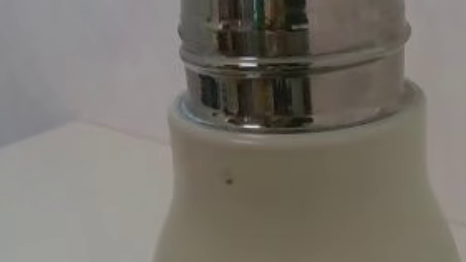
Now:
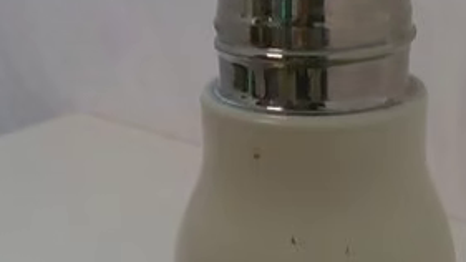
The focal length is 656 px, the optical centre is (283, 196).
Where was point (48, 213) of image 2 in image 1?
[48, 226]
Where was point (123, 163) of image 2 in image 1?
[124, 173]
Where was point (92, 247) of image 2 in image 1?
out of view
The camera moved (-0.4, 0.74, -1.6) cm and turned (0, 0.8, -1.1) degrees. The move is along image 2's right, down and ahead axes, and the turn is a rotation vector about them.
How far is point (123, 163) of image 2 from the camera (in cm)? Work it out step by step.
Same point in image 1: (124, 173)
Lens distortion: small
With the camera's turn undone = (124, 173) rotated by (0, -0.8, 1.1) degrees = (115, 170)
Shift in x = 115 − 123 = -8 px, too small to triangulate
Estimated depth ≈ 63.7 cm
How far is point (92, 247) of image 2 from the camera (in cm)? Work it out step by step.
Same point in image 1: out of view, so can't triangulate
Estimated depth ≈ 48.7 cm
